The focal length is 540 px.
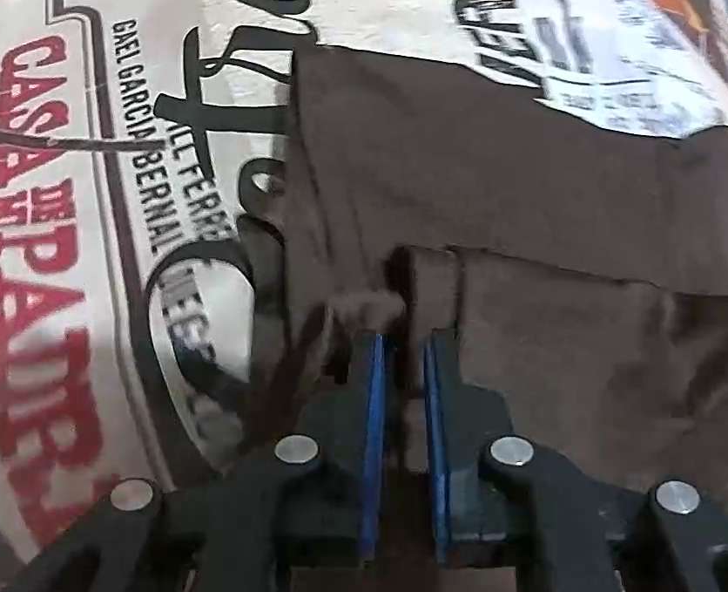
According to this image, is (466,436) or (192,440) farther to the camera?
(192,440)

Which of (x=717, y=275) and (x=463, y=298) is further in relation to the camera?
(x=717, y=275)

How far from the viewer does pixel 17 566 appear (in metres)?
0.12

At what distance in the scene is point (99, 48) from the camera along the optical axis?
0.23 meters

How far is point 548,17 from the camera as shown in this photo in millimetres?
277

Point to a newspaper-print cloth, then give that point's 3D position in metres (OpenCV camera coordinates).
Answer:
(11,190), at (-0.143, -0.036, 0.179)

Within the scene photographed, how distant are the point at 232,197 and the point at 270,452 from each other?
132mm

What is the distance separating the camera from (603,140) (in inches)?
8.32

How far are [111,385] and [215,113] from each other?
4.90 inches

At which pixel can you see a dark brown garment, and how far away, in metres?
[535,183], 0.184 metres

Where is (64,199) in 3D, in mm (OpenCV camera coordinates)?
(-118, -33, 185)

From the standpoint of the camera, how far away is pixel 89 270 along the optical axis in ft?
0.55

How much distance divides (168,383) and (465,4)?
257mm

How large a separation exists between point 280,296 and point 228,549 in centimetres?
10.5

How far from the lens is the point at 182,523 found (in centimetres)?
7.3

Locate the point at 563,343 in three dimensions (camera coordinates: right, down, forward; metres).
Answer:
(0.054, 0.014, 0.140)

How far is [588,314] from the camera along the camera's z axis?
144 millimetres

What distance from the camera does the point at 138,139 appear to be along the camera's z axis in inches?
8.12

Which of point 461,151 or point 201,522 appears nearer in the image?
point 201,522
